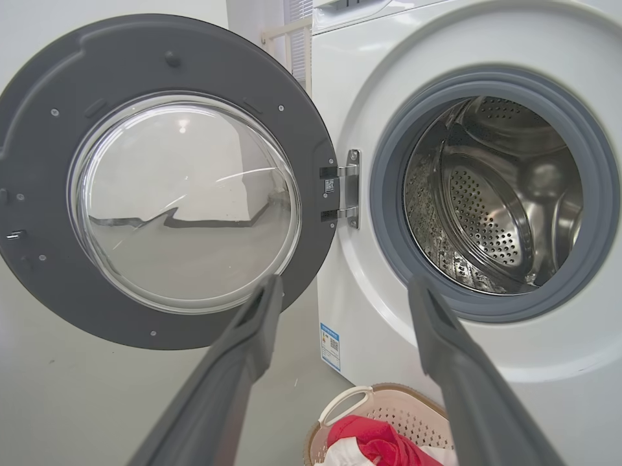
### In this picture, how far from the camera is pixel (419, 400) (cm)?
That's 52.0 cm.

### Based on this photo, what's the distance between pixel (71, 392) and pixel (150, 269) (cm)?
It's about 56.2 cm.

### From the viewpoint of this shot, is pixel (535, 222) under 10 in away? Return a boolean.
false

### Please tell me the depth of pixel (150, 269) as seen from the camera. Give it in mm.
Close to 411 mm.

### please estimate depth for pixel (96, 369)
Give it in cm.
Roughly 79.6 cm.

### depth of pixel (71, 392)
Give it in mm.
I'd estimate 735 mm.

